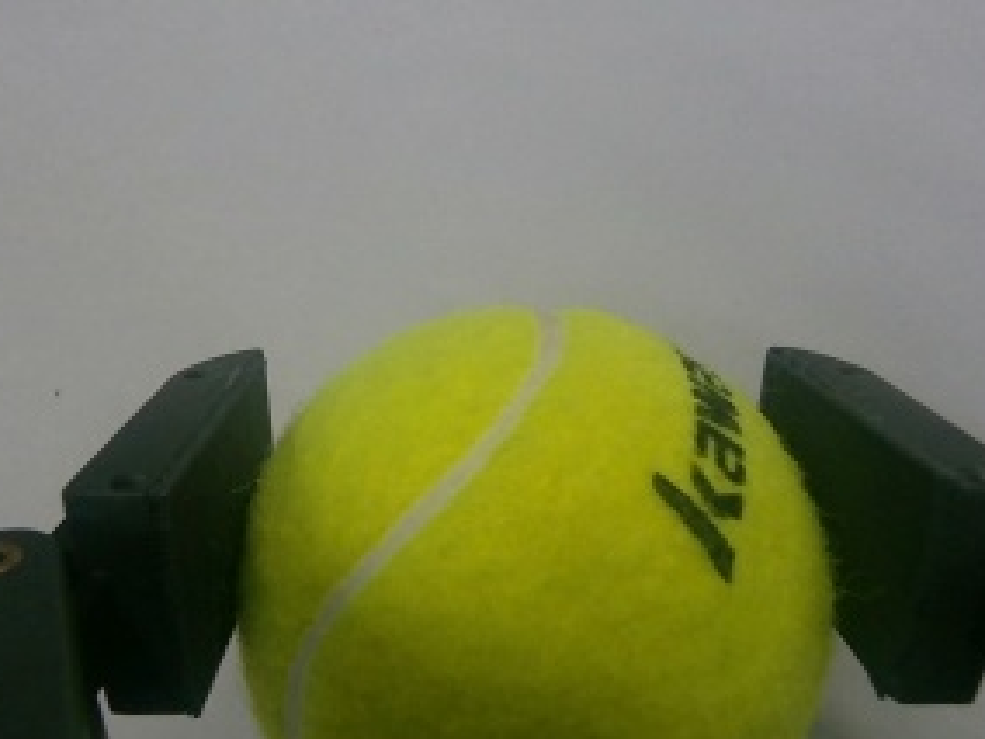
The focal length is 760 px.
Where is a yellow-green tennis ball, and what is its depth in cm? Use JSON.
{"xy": [539, 598], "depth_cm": 6.5}
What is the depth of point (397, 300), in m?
0.157
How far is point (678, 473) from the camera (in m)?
0.071
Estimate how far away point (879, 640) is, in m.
0.078
